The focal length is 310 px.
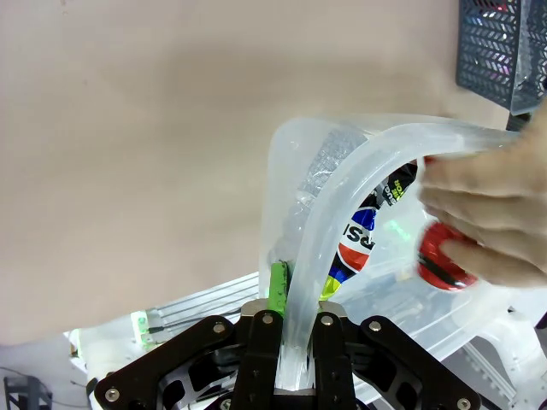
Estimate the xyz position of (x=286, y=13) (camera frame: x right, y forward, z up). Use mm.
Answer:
(15, 298, 219)

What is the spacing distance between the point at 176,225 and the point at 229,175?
94 mm

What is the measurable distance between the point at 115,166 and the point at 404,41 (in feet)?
1.384

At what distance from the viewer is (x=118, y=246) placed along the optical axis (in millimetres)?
363

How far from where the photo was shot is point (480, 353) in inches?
88.90

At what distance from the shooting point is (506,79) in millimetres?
352

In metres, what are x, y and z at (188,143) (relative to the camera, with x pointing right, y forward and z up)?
(-0.096, 0.336, 0.075)

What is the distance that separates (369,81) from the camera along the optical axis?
393 mm

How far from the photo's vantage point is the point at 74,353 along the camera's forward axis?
54.6 centimetres

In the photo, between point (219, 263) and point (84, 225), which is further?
point (219, 263)

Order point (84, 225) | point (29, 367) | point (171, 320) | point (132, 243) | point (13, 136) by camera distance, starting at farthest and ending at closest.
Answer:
point (29, 367), point (171, 320), point (132, 243), point (84, 225), point (13, 136)

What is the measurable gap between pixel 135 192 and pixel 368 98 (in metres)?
0.335

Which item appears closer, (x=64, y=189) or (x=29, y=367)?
(x=64, y=189)

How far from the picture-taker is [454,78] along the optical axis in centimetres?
45.7

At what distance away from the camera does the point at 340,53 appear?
0.352 metres

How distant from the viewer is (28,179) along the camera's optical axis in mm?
269

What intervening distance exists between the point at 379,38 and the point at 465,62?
0.196 metres

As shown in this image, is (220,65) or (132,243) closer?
(220,65)

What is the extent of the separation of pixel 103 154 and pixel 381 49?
37.7cm

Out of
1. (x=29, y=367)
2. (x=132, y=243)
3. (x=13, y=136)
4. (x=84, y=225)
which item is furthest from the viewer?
(x=29, y=367)

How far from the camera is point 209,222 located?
40.7cm

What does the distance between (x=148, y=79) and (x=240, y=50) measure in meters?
0.103

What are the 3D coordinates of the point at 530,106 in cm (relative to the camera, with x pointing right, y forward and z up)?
(48.4, 41.3, 19.4)
